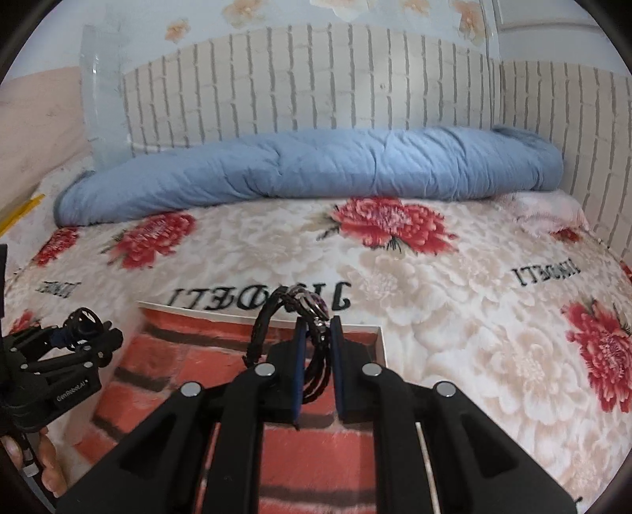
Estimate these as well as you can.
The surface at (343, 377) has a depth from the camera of 7.5 cm.
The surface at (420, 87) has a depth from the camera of 78.2 cm.
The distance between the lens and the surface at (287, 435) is 18.1 cm.
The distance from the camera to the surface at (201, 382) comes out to 22.1 cm.
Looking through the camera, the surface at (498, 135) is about 59.0 cm away.
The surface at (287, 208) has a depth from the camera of 57.4 cm.
